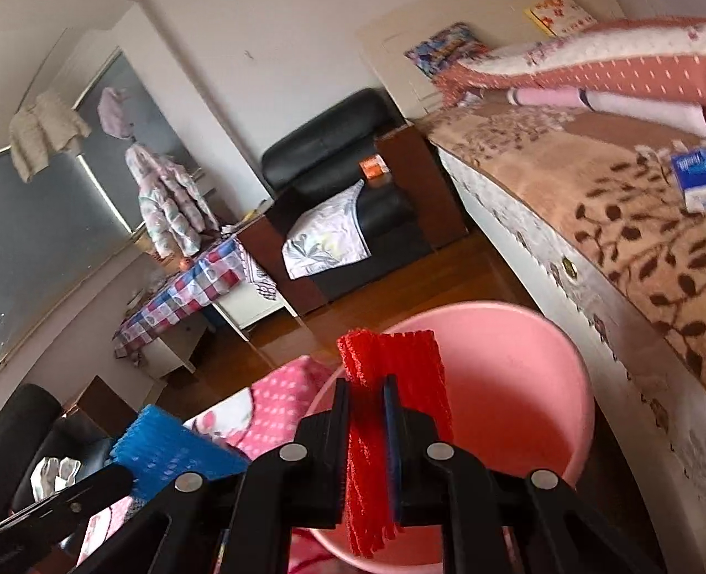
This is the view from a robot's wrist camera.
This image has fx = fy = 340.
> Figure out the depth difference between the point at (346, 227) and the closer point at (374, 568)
about 1.30 m
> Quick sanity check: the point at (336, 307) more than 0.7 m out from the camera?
yes
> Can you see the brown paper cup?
no
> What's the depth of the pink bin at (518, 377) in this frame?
about 0.29 m
